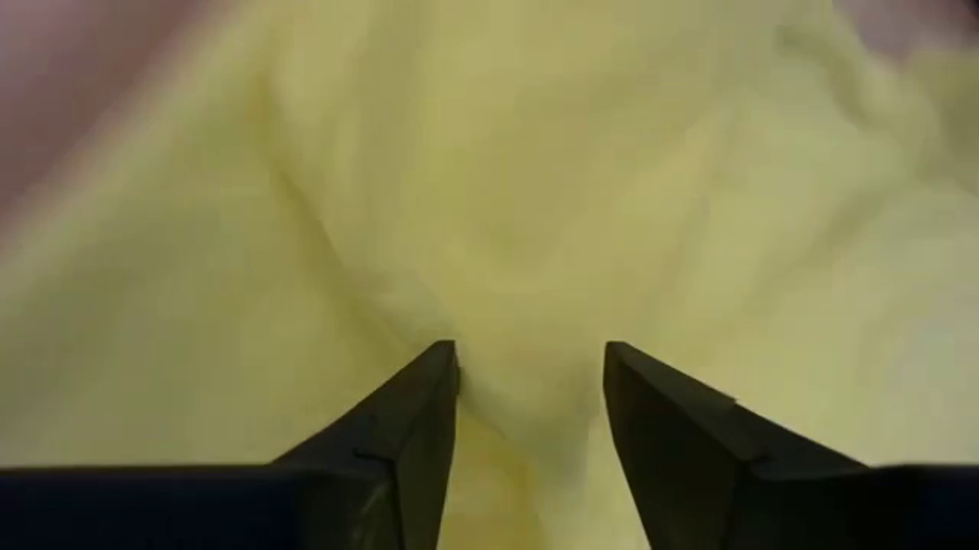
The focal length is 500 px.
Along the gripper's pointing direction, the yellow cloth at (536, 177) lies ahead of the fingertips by six centimetres.
